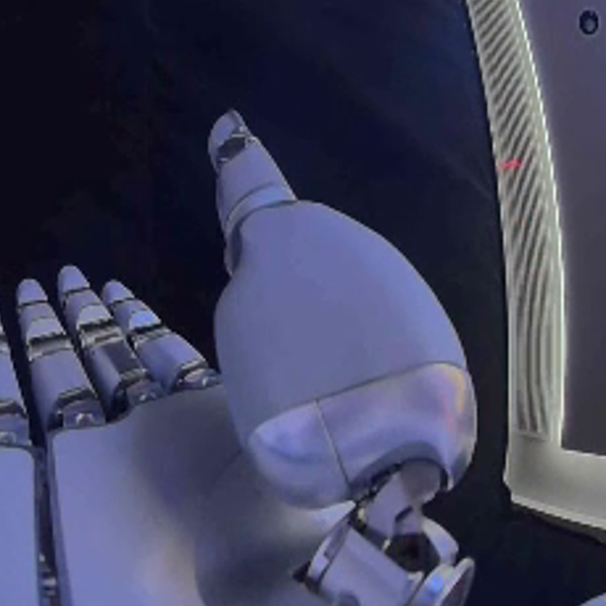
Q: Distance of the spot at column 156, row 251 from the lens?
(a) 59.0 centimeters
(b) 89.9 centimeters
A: (a) 59.0 centimeters
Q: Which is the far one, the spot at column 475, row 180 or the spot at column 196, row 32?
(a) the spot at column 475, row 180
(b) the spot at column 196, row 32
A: (a) the spot at column 475, row 180
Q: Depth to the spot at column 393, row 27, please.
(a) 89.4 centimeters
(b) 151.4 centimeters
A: (a) 89.4 centimeters
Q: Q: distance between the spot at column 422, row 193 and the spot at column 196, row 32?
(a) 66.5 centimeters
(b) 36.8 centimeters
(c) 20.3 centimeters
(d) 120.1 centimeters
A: (a) 66.5 centimeters
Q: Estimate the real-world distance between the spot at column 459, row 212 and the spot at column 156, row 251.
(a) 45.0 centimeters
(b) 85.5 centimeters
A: (b) 85.5 centimeters
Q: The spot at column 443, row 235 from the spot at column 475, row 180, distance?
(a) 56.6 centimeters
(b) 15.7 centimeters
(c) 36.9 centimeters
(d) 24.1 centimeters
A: (d) 24.1 centimeters
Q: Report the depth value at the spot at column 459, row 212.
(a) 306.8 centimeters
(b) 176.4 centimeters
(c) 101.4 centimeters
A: (c) 101.4 centimeters
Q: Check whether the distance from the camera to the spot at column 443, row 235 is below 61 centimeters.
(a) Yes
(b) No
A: (b) No
